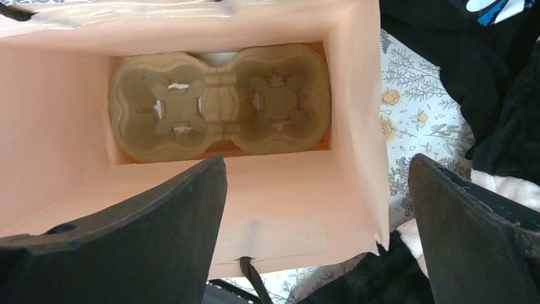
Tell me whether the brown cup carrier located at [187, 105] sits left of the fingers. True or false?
true

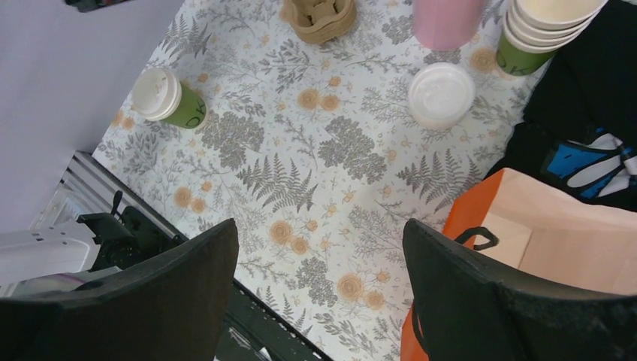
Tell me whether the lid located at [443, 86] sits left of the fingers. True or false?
false

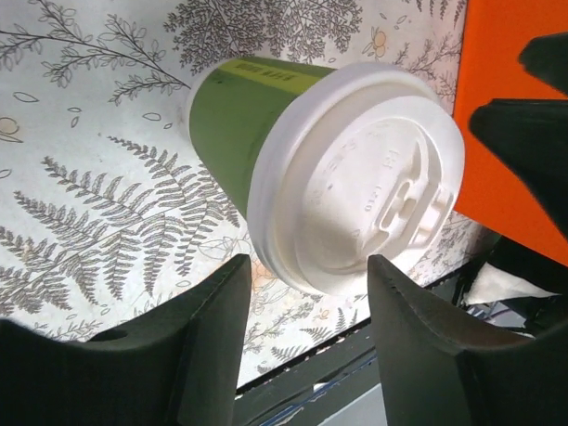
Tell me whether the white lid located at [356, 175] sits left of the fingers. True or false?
false

